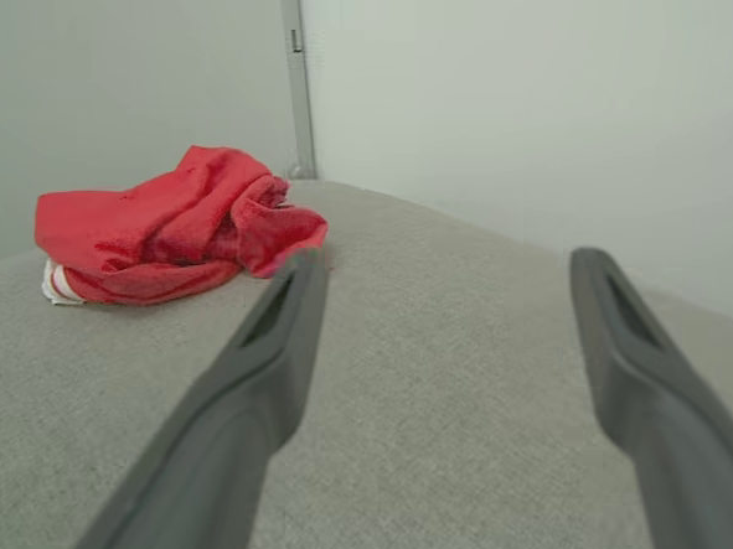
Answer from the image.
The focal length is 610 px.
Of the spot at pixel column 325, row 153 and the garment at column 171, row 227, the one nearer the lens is the garment at column 171, row 227.
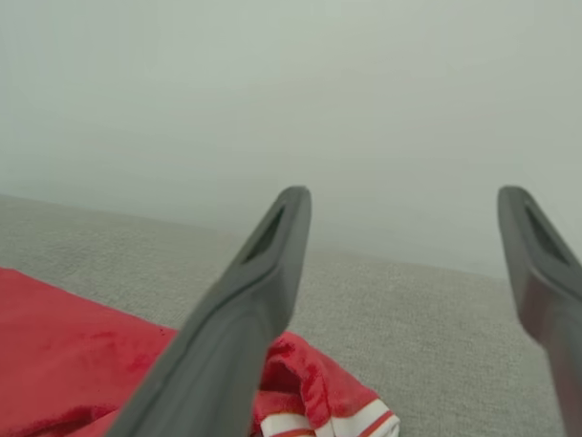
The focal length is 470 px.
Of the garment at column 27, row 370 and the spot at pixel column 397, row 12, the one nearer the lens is the garment at column 27, row 370.
